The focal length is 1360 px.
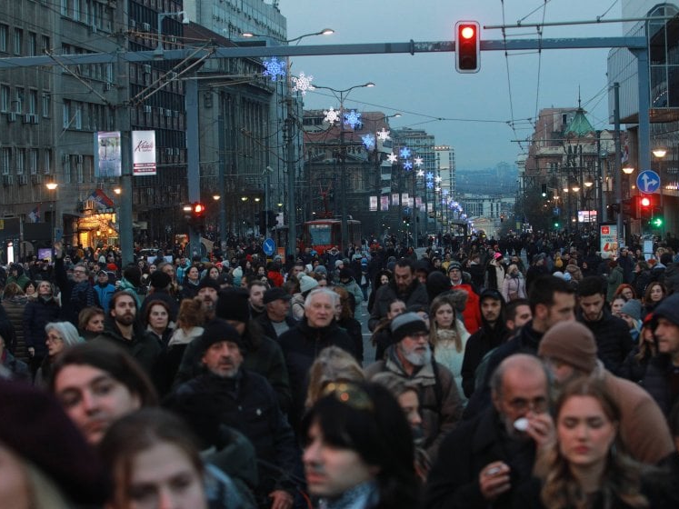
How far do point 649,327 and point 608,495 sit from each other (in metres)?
3.86

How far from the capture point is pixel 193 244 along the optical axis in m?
32.1

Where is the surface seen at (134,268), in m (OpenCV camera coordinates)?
(-2.68, 0.18, 17.82)

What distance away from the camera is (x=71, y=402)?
14.5 ft

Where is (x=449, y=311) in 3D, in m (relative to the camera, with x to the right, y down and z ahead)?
(0.88, 0.46, 10.97)

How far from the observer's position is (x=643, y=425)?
5.82m

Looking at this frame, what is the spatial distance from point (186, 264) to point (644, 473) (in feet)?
84.0

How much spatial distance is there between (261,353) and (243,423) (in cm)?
197

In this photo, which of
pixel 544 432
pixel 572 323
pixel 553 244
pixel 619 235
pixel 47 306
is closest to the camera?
pixel 544 432

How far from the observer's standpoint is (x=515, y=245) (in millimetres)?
60695

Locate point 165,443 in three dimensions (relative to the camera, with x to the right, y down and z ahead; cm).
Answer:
(-43, 47, 338)

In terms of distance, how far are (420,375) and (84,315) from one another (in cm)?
446

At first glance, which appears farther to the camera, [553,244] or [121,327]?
[553,244]

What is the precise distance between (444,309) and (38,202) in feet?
196

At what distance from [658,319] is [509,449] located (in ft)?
6.99

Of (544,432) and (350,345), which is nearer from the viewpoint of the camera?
(544,432)

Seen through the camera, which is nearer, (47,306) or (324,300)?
(324,300)

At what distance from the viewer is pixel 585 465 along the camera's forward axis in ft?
15.8

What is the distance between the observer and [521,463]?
5.37 metres

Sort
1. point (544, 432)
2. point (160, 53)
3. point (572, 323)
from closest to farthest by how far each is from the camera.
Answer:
1. point (544, 432)
2. point (572, 323)
3. point (160, 53)

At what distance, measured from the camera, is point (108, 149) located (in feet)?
96.7

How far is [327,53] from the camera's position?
2539cm

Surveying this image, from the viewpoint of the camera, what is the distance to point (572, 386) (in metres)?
5.10
